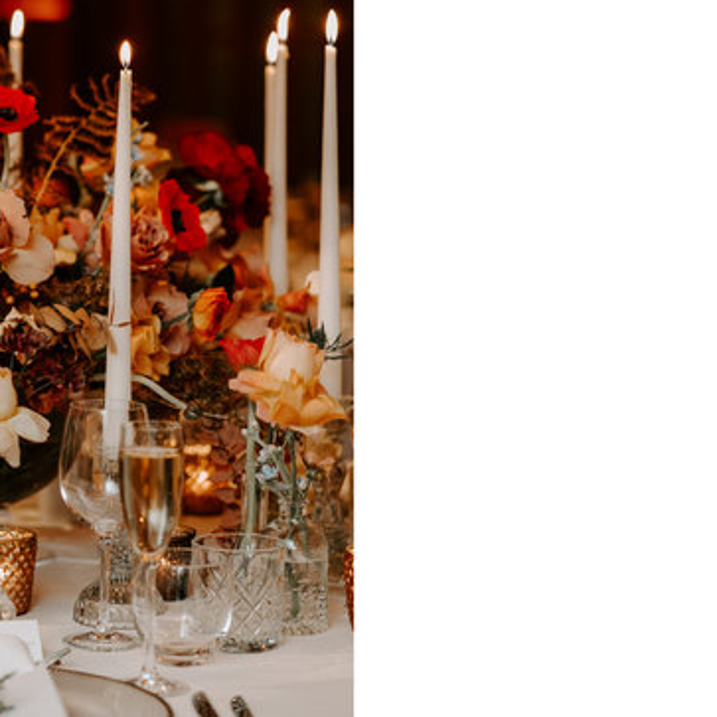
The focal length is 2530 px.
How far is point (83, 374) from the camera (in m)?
2.173
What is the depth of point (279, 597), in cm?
206.6
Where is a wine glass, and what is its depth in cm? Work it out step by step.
Location: (151, 522)
Endpoints: (151, 419), (151, 690)
Apparent size = 690 - 419 = 271 px
Actual size: about 20.7 cm
Distance = focal length * actual size / apparent size = 2530 * 20.7 / 271 = 193.3 cm
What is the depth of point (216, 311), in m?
2.198
